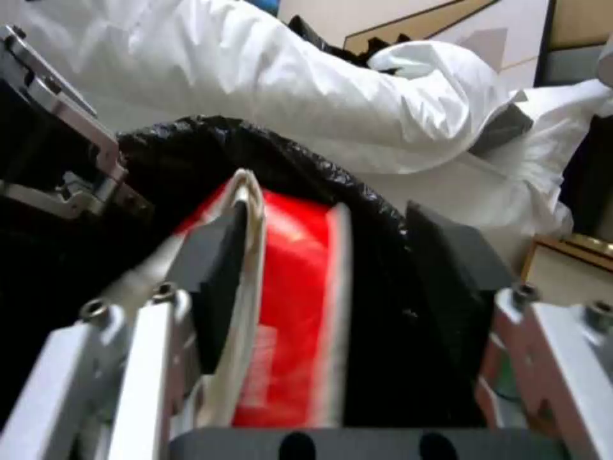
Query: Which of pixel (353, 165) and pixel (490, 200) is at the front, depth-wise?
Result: Pixel (353, 165) is closer to the camera.
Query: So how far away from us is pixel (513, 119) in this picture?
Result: Estimated at 801 mm.
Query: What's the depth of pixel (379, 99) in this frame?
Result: It's 516 mm away.
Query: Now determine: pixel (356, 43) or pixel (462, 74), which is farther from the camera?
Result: It's pixel (356, 43).
